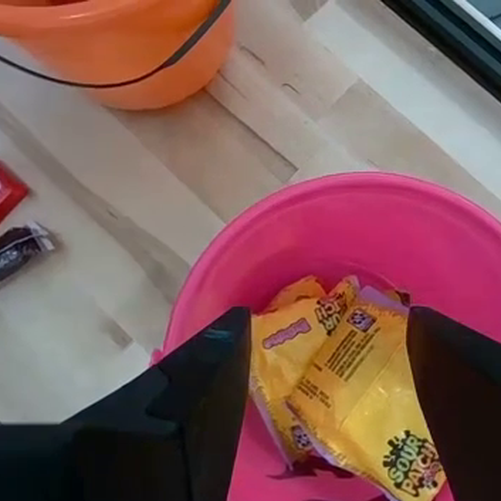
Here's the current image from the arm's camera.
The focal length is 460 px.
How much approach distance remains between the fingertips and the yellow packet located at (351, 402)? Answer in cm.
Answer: The yellow packet located at (351, 402) is 7.5 cm ahead.
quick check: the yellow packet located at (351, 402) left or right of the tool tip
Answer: Going by the photo, right.
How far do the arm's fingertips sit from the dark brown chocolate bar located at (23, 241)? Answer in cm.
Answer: 23.4 cm, roughly.
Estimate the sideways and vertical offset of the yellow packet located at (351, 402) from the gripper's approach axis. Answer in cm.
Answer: The sideways and vertical offset from the gripper's axis to the yellow packet located at (351, 402) is 1.3 cm right and 8.0 cm down.
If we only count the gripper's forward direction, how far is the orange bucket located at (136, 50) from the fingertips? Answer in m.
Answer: 0.114 m forward.
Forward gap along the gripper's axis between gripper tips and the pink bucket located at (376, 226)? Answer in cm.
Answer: I'd say 10.0 cm.
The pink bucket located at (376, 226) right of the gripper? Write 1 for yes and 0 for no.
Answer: 1
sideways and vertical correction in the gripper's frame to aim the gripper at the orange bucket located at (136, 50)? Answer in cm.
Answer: To line the gripper up with the orange bucket located at (136, 50) in its own frame, it should move 7.8 cm left and 6.7 cm up.
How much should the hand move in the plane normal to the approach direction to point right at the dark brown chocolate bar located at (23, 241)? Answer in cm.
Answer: The alignment correction needed for the dark brown chocolate bar located at (23, 241) in the gripper's own frame is 17.1 cm left and 3.2 cm down.
